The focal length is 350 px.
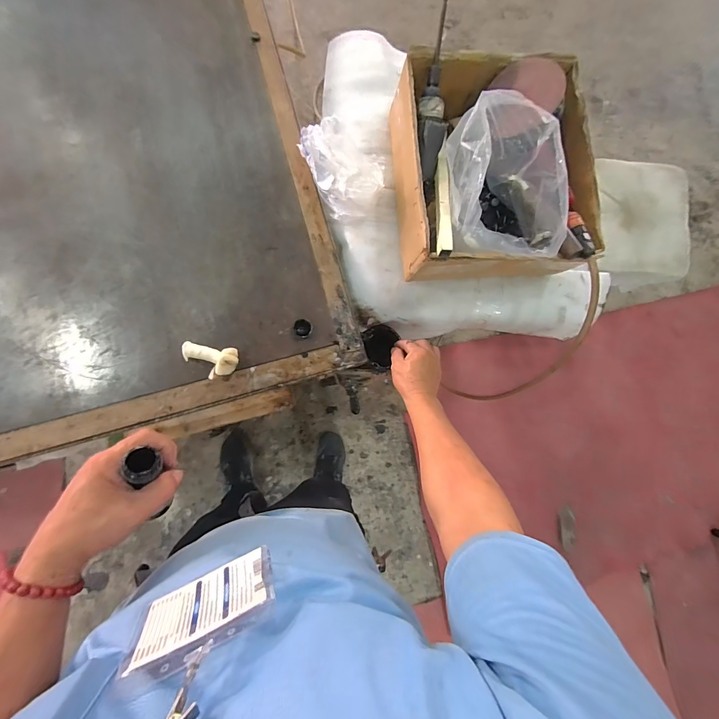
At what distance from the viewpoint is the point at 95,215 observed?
1.770 ft

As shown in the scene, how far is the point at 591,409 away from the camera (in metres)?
1.316

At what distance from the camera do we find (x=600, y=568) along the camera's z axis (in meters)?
1.301

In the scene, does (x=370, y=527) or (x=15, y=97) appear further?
(x=370, y=527)

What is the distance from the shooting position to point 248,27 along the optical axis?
0.605 meters

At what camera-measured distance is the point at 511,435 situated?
140.6 centimetres

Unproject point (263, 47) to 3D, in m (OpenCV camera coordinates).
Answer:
(-0.165, -0.536, 0.606)

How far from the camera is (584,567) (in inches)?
50.82

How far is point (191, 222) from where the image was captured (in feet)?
1.870

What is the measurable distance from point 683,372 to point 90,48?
197.7 cm

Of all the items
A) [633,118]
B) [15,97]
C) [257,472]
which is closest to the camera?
[15,97]

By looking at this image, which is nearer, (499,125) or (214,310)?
(499,125)

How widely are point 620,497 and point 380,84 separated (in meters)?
1.578

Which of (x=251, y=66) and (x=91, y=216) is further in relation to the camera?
(x=251, y=66)

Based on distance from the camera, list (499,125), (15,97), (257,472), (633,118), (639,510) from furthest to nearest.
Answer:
(633,118)
(639,510)
(257,472)
(15,97)
(499,125)

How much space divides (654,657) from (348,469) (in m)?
1.322

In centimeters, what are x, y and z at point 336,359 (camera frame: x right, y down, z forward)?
(-3.8, 0.0, 58.3)

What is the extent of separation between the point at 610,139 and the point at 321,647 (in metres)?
1.937

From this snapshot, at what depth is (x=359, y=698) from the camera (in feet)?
0.600

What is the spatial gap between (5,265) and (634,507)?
6.355 feet

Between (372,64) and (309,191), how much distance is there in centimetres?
28.7

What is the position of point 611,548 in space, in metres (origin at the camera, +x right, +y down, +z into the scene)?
(0.944, 0.710, 1.323)

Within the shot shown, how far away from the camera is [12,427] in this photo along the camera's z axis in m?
0.512
